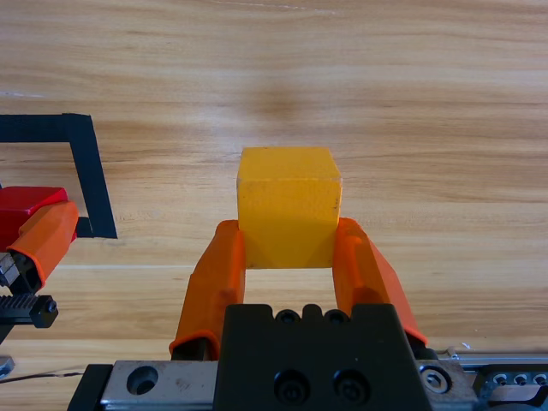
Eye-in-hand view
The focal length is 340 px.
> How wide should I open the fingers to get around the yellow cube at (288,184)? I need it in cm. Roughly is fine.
4
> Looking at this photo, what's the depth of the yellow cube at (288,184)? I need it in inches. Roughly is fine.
5
